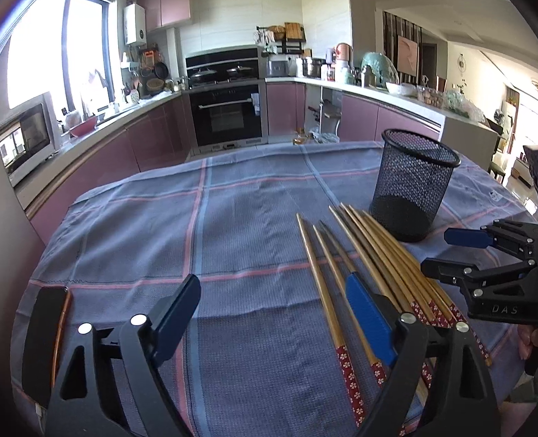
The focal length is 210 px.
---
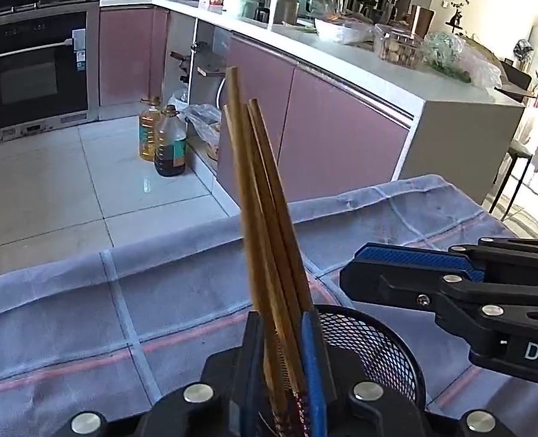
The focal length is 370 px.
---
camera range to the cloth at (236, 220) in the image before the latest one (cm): 23.3
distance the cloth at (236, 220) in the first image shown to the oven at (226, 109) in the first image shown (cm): 223.5
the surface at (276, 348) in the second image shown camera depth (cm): 12.9
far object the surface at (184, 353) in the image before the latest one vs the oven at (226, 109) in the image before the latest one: oven at (226, 109) in the image before the latest one
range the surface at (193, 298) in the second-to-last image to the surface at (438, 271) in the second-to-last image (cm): 17.8
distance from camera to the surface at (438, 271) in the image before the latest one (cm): 12.8
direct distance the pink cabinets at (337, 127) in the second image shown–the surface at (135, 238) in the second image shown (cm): 92.2
